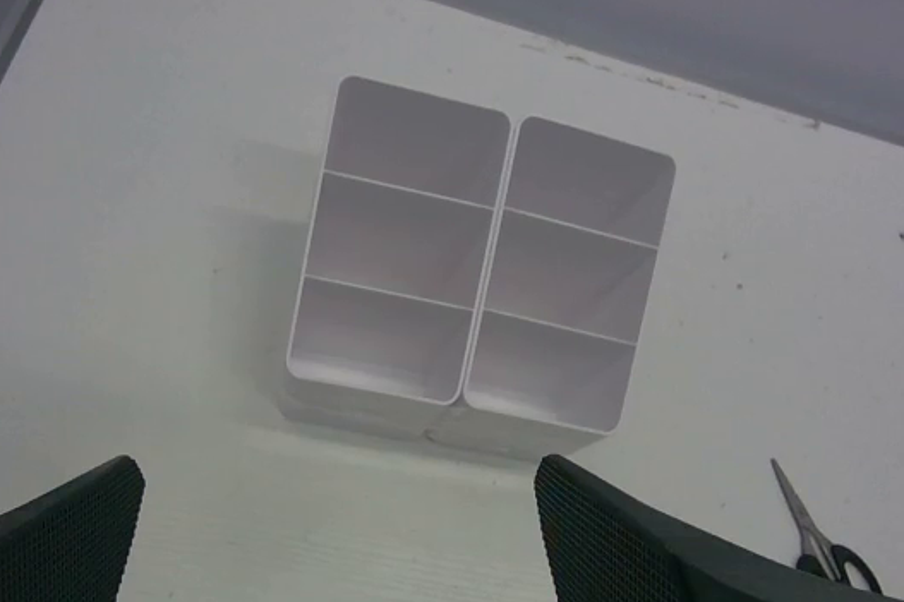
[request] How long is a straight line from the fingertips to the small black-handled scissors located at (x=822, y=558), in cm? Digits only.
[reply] 44.0
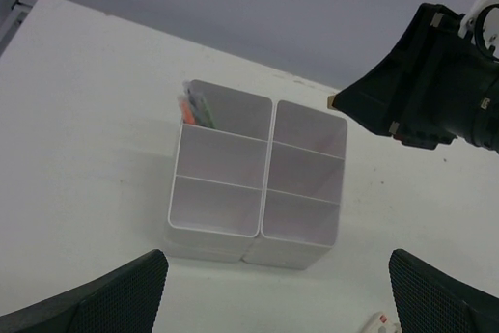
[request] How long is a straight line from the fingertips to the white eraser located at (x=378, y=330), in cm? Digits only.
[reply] 35.4
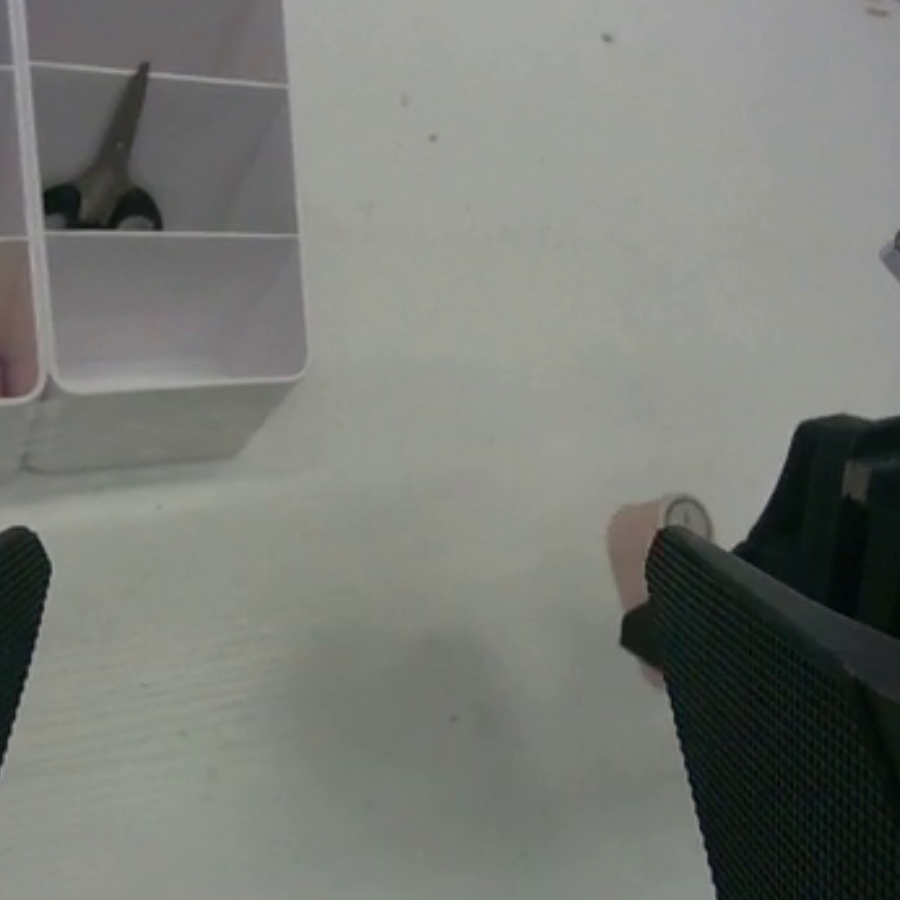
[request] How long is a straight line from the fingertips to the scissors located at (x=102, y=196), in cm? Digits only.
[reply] 28.3
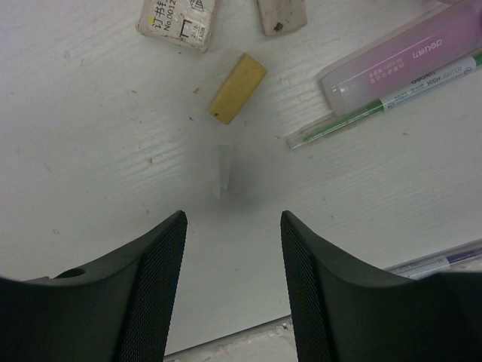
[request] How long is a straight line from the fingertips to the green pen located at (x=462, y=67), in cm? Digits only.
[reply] 14.9
